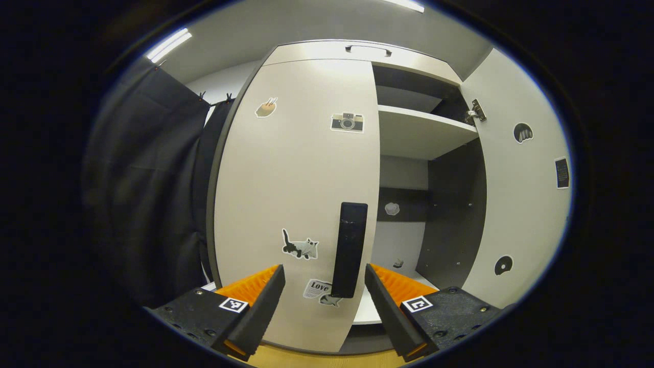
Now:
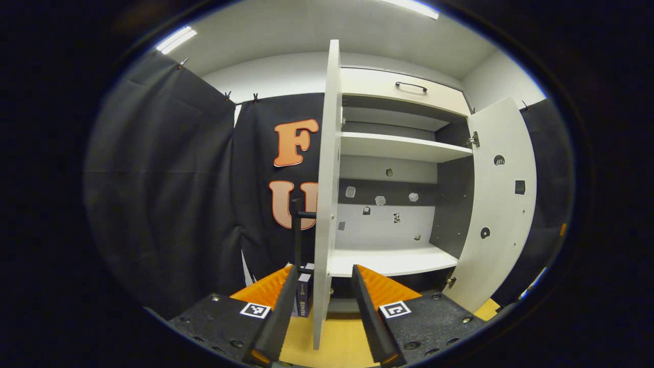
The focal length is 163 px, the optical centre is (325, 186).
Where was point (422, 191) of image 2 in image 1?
[406, 201]
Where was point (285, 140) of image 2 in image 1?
hidden
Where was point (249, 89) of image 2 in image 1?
[225, 90]
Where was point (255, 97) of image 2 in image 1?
[228, 97]
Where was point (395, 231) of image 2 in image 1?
hidden
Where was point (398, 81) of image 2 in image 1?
[355, 44]
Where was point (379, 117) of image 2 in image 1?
hidden
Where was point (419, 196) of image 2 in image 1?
[401, 207]
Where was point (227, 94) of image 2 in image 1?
[201, 94]
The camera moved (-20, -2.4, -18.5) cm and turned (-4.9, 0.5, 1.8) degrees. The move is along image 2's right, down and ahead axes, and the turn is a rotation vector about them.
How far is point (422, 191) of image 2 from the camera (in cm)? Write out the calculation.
In image 1: (406, 201)
Lens distortion: too large to triangulate
Depth ≈ 69.5 cm
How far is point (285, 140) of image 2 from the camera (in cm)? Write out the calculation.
In image 1: hidden, so can't triangulate
Depth ≈ 93.1 cm
